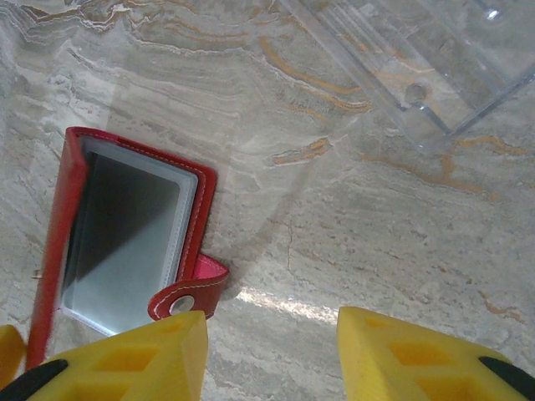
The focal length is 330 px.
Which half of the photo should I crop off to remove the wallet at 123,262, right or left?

left

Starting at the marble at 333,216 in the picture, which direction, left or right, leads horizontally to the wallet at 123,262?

left

